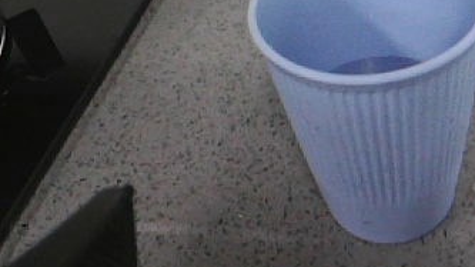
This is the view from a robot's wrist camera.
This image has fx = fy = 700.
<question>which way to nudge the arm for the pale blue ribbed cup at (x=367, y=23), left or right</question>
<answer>right</answer>
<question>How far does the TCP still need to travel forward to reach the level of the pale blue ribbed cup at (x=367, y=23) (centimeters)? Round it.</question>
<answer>17</answer>
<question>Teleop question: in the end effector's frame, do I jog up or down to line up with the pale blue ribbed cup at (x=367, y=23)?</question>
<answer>down</answer>
